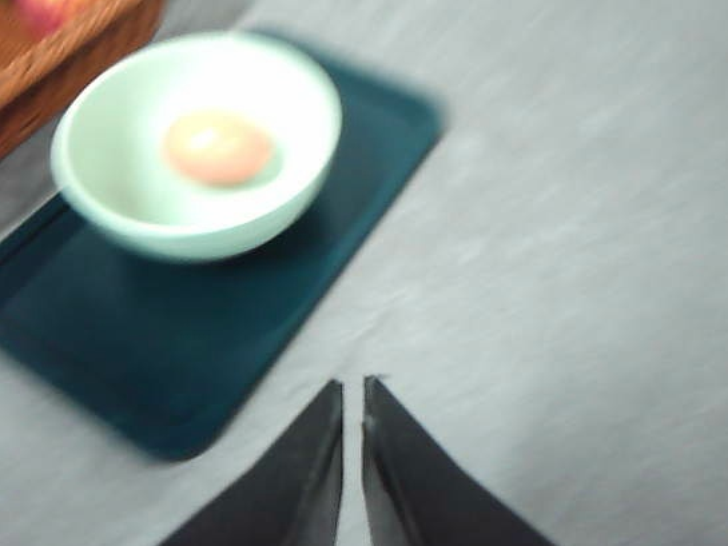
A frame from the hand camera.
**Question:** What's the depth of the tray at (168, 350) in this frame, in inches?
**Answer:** approximately 11.6 in

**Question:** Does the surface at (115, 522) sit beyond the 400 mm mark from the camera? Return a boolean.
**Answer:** false

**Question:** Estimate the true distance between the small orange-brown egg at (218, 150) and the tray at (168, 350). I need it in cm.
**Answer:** approximately 10.6 cm

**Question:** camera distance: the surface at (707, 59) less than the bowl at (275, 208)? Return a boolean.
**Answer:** false

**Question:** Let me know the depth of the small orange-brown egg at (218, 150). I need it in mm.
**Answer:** approximately 313 mm

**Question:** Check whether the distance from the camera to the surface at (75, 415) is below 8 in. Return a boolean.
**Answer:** false

